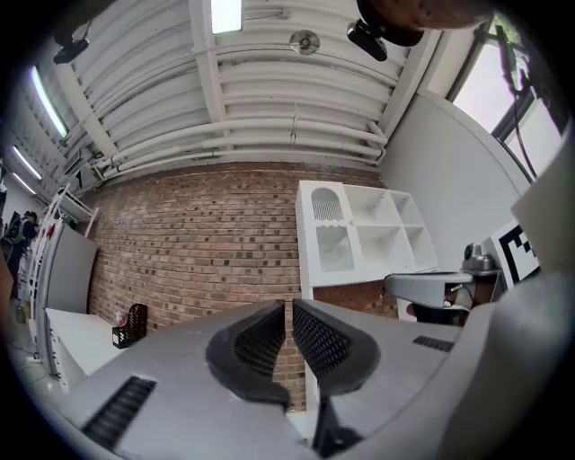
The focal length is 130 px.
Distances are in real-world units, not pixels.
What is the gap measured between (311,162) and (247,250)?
1.208 meters

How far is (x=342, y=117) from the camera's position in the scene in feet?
4.173

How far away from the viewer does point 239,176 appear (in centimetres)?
128.9

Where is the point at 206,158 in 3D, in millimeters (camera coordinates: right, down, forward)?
(-936, -811, 1303)

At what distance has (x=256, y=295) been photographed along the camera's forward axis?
2.747 ft

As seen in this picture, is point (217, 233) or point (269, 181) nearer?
point (217, 233)

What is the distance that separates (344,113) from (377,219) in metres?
1.304

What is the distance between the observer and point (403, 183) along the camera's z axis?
1174 millimetres

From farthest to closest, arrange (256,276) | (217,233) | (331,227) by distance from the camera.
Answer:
1. (217,233)
2. (256,276)
3. (331,227)

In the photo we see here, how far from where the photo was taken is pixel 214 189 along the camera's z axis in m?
1.195

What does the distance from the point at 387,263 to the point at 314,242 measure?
0.691 meters

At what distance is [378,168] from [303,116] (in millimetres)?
1194

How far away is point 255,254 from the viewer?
3.140 feet

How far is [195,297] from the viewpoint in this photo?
77.7 cm

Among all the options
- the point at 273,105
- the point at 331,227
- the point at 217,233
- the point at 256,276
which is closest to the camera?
the point at 331,227

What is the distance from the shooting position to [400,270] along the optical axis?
2.482 ft

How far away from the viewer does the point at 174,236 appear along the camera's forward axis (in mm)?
947

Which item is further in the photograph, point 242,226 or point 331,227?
point 242,226

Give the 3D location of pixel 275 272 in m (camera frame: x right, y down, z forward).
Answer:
(-0.090, 0.301, 0.914)

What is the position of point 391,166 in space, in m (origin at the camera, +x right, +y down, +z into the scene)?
(1.258, -0.770, 1.333)

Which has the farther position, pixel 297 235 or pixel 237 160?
pixel 237 160

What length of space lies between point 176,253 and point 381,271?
5.196 feet

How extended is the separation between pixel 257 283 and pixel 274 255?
0.753 feet
